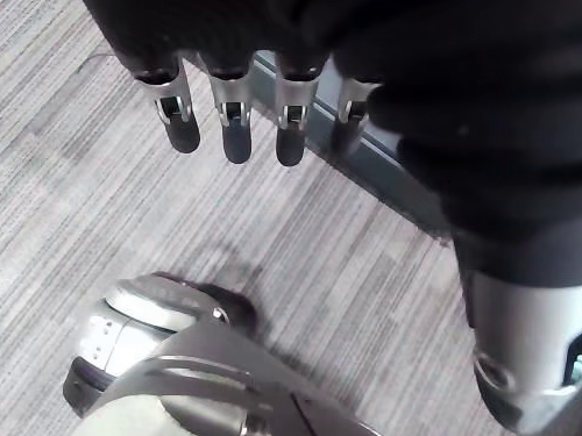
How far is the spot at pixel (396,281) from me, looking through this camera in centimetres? about 61.9 cm
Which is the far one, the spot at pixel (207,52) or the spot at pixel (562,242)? the spot at pixel (207,52)
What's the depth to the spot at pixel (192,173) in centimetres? about 59.1 cm
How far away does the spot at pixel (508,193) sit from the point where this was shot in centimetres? about 6.5 cm
